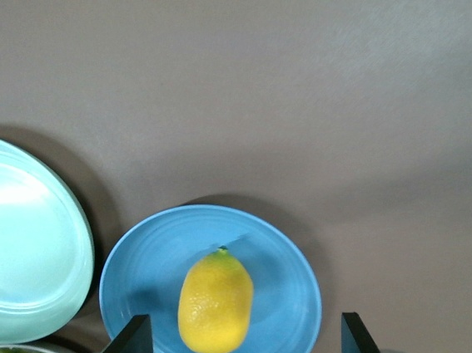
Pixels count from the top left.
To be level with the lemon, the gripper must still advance 8 centimeters.
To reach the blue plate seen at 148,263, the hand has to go left.
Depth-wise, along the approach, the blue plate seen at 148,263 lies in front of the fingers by 13 centimeters.
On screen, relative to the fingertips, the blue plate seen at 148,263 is higher.
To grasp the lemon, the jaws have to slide left.
